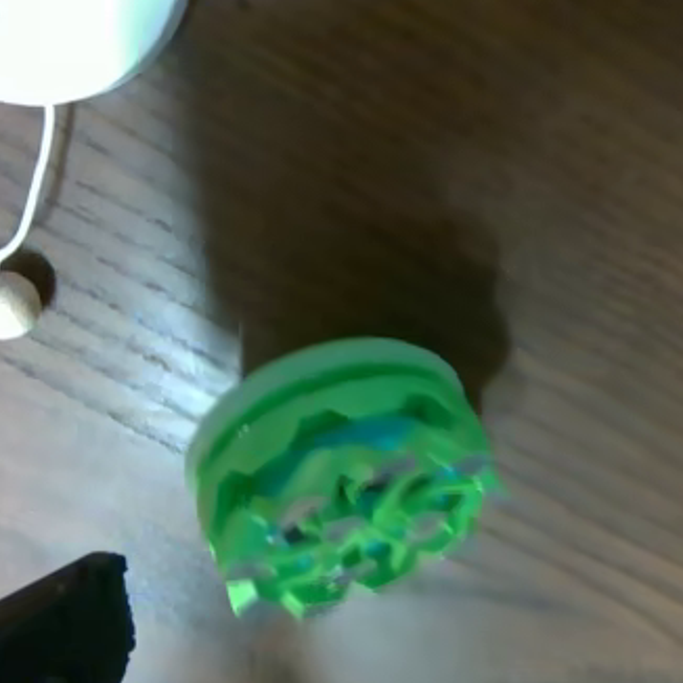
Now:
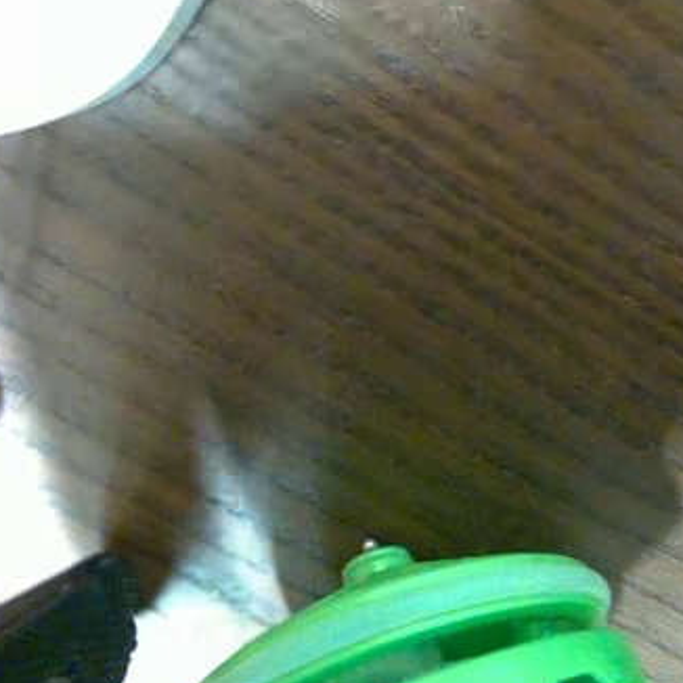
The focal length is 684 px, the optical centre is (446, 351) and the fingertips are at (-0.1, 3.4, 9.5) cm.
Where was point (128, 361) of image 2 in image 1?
[145, 258]
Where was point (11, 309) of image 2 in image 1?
[64, 224]
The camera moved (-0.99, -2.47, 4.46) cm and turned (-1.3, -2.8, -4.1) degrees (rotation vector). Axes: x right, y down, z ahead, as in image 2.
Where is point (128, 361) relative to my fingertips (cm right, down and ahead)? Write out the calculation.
Same point in image 1: (145, 258)
Lens distortion: small
Corrected for the turn = (145, 258) rotated by (1.3, 2.8, 4.1) degrees = (191, 224)
Shift in y = 224 - 361 = -137 px
Pixels from centre = 224 - 351 = -127 px
Depth = (focal length · move down - pixels from centre · move ahead) / shift = (684 · (-2.47) - (-127) · 4.46) / (-137) = (-1689.48 - (-566.42)) / (-137) = -1123.06 / (-137) = 8.2 cm
Right of the camera = (x - centre x) · depth / focal length = (128 - 446) · 8.2 / 684 = -3.8 cm
Down from the camera = (y - centre y) · depth / focal length = (361 - 351) · 8.2 / 684 = 0.1 cm
From the fingertips = (right, down, depth) - fingertips = (-3.8, 0.1, 8.2) - (-0.1, 3.4, 9.5) = (-3.7, -3.3, -1.3) cm
Would closing now pinch that exact spot? no
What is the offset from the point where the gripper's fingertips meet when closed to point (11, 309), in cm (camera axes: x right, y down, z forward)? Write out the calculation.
Same point in image 1: (64, 224)
Lens distortion: small
Corrected for the turn = (64, 224) rotated by (1.3, 2.8, 4.1) degrees = (115, 186)
Shift in y = 186 - 309 = -123 px
Pixels from centre = 186 - 351 = -165 px
Depth = (focal length · move down - pixels from centre · move ahead) / shift = (684 · (-2.47) - (-165) · 4.46) / (-123) = (-1689.48 - (-735.9)) / (-123) = -953.58 / (-123) = 7.8 cm
Right of the camera = (x - centre x) · depth / focal length = (11 - 446) · 7.8 / 684 = -5.0 cm
Down from the camera = (y - centre y) · depth / focal length = (309 - 351) · 7.8 / 684 = -0.5 cm
From the fingertips = (right, down, depth) - fingertips = (-5.0, -0.5, 7.8) - (-0.1, 3.4, 9.5) = (-4.9, -3.9, -1.7) cm
Would closing now pinch that exact spot? no
